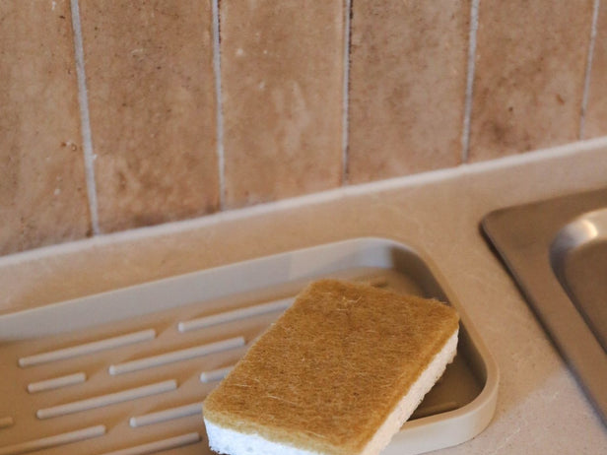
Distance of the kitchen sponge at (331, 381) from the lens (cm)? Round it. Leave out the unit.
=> 64
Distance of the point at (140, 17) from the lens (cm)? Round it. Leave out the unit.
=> 71
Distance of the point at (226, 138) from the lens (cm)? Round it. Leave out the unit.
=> 75
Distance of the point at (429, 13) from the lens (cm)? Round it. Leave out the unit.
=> 75
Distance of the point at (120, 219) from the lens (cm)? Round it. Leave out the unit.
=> 76
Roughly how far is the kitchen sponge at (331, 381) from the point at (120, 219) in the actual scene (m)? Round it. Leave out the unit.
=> 0.17
